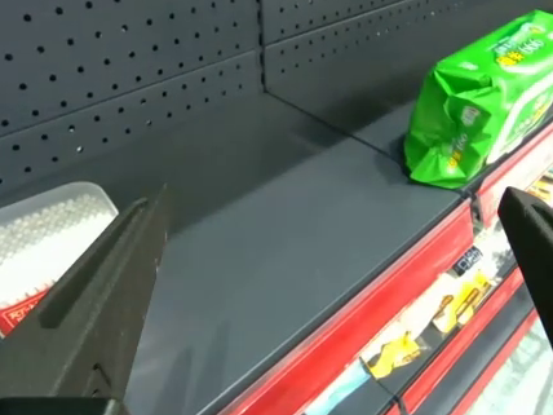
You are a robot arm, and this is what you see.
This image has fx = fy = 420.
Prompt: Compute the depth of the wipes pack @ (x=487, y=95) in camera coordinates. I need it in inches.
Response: Roughly 12 in

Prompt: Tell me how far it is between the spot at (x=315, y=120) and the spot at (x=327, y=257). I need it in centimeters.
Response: Roughly 21 cm

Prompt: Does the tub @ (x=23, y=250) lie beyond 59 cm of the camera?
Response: No

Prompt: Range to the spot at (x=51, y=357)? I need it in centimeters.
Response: Roughly 7 cm

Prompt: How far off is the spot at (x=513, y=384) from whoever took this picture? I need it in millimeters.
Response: Roughly 1134 mm

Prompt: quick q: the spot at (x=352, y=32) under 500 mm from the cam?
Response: No

